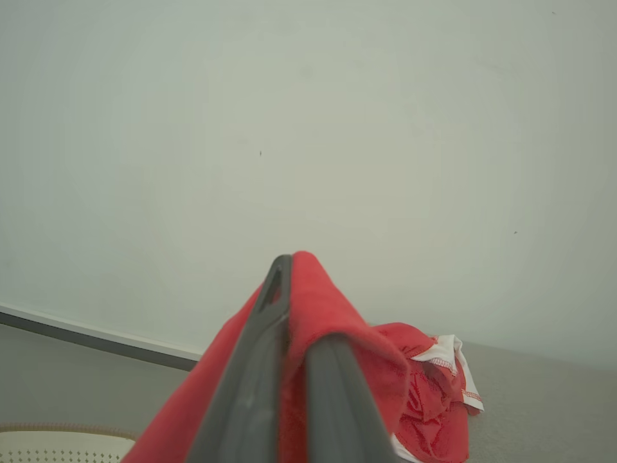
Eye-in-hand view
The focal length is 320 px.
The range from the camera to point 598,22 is 552 millimetres.
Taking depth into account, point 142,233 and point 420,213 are 622 millimetres apart.
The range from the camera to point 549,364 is 533 millimetres.
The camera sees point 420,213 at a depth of 661 millimetres.
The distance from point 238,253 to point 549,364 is 649 millimetres.
